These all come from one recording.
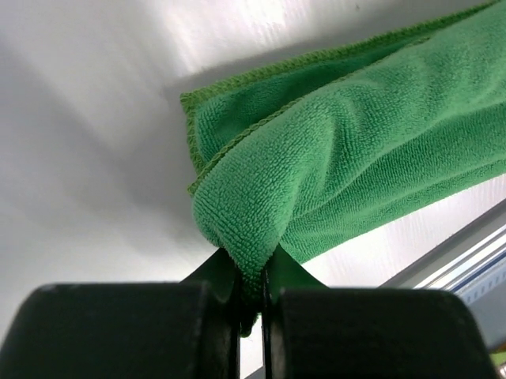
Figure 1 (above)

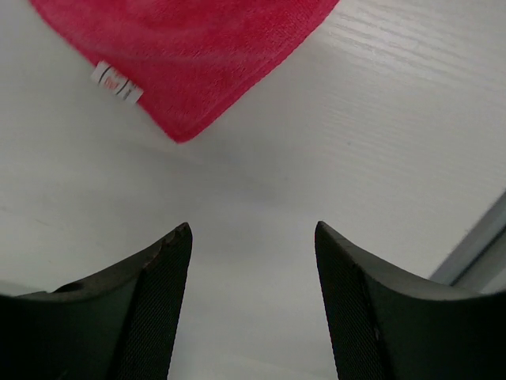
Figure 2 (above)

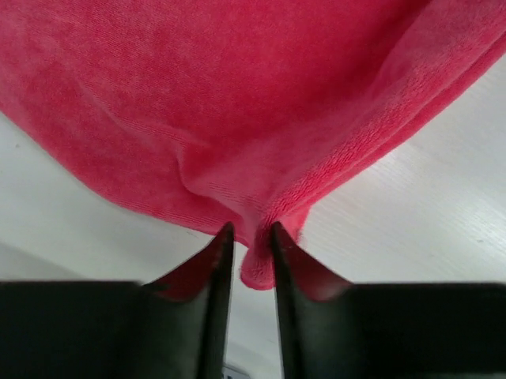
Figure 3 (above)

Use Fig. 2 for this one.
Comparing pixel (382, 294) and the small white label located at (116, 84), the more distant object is the small white label located at (116, 84).
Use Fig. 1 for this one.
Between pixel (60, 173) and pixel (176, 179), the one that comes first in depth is pixel (60, 173).
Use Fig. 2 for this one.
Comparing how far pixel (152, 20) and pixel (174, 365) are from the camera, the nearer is pixel (152, 20).
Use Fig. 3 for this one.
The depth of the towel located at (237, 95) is 223 mm.
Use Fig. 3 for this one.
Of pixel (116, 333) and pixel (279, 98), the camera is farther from pixel (279, 98).
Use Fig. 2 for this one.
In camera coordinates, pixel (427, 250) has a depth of 215 mm.
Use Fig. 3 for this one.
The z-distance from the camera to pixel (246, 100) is 224 mm.
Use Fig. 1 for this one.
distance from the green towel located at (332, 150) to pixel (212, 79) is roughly 60 mm
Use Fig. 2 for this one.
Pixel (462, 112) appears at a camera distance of 164 mm.
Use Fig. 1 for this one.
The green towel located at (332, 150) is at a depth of 115 mm.
